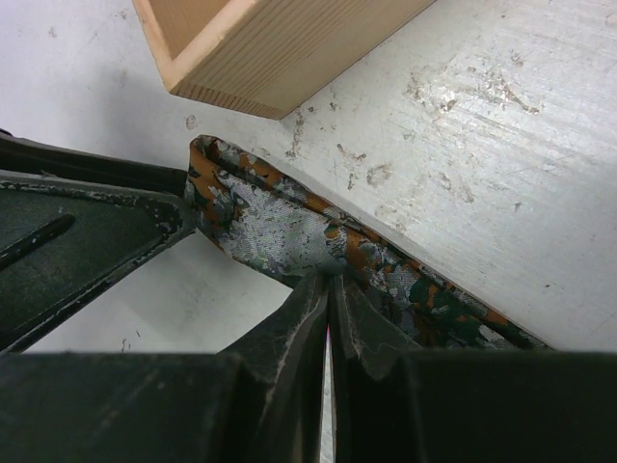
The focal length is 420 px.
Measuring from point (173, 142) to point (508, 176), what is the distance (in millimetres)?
154

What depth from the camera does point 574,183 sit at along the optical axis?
11.3 centimetres

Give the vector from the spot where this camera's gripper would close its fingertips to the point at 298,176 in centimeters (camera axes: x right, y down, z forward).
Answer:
(-1.1, -4.0, 1.7)

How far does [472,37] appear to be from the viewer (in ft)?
0.41

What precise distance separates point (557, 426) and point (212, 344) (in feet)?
0.61

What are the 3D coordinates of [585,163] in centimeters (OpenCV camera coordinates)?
(7.7, -1.9, 11.1)

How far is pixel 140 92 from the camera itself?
21.9cm

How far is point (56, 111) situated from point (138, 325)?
5.67 inches

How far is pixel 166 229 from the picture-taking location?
142 mm

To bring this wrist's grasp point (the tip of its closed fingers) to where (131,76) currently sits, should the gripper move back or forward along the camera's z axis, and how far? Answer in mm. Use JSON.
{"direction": "forward", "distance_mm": 73}

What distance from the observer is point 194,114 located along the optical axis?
19.7 cm

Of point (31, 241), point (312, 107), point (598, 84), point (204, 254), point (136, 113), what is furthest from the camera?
point (136, 113)

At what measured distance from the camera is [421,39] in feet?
0.44

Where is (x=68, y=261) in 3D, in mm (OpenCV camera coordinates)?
(-75, 9, 135)

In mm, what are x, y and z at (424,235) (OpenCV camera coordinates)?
(39, 1, 138)

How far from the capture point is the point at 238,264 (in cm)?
18.7

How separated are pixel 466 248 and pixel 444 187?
21 mm

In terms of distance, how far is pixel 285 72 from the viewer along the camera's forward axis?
0.454ft

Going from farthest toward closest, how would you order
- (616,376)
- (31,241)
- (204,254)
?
(204,254)
(31,241)
(616,376)

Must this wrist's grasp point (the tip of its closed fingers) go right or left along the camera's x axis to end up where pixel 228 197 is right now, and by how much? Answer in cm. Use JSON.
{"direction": "left", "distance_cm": 3.8}

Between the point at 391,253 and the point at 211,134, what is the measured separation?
0.333 ft

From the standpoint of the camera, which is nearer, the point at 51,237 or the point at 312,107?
the point at 51,237

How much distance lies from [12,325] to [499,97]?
164 mm

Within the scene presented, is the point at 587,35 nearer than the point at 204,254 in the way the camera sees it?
Yes

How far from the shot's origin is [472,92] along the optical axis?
0.416 feet

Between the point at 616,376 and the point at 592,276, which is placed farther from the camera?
the point at 592,276

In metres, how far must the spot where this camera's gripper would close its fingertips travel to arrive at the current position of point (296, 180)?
0.04
